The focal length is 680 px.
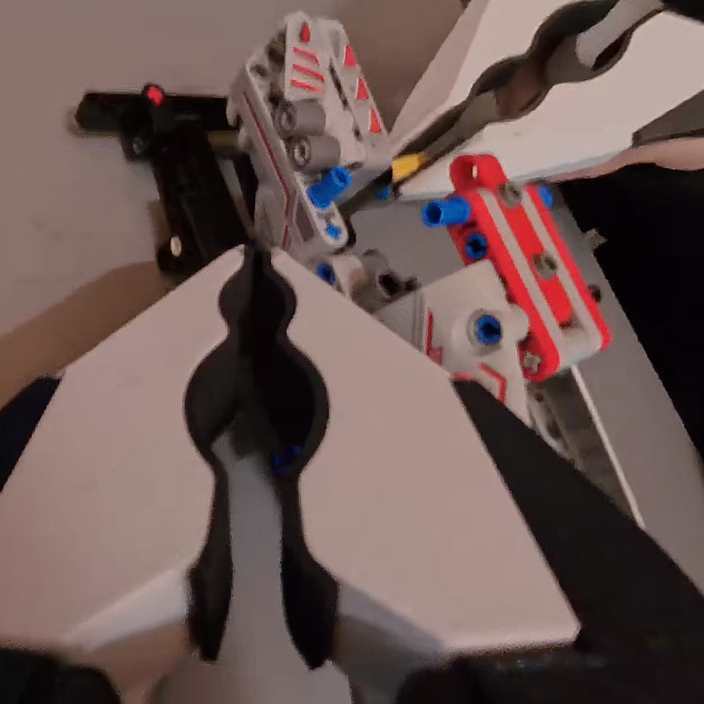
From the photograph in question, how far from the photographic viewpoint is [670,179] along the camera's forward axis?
1.100 feet

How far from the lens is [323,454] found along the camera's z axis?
86 mm

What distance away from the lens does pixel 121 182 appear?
185mm

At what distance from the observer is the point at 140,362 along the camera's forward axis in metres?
0.097

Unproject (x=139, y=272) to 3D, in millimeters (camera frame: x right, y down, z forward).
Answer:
(-60, -23, 181)

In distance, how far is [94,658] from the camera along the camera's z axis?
6.2cm

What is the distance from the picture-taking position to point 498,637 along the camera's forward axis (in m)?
0.068

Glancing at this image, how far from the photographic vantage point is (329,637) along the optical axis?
7.5 cm

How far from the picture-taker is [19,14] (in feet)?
0.581

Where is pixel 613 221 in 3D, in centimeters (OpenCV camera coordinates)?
(14.1, -7.5, 39.9)

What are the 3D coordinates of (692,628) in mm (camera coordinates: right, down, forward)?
(32, 26, 72)

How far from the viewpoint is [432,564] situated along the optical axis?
0.243 feet

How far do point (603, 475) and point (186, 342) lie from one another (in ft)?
0.311

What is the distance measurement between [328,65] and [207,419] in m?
0.090
